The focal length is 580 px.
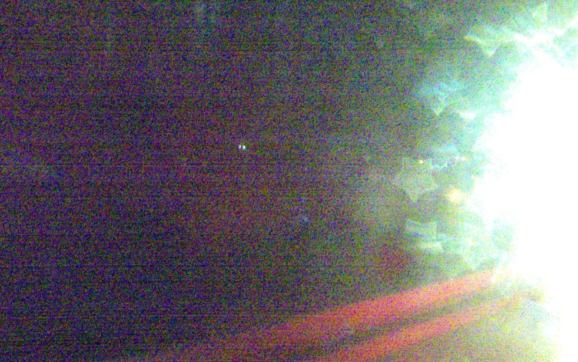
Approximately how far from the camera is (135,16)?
17.0 ft

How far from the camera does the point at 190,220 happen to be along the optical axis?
505 cm

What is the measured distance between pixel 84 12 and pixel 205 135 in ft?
5.63

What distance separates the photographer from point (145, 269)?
25636 millimetres

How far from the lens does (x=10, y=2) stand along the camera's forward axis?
458 centimetres

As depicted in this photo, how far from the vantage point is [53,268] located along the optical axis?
17.0 m

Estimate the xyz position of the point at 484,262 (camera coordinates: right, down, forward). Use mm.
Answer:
(3047, 1240, 9712)

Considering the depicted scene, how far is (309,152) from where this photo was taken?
652cm

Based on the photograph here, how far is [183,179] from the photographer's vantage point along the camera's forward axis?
5.22m

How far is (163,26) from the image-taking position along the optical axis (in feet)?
20.6

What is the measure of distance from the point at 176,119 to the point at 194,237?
106 cm

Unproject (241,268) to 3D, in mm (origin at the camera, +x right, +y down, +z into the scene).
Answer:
(-2115, 3666, 25486)

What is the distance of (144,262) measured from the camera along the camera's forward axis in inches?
1057

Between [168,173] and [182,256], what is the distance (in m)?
17.1

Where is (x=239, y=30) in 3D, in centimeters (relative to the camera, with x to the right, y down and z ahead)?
(-56, -160, 641)

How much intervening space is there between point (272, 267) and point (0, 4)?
850 inches
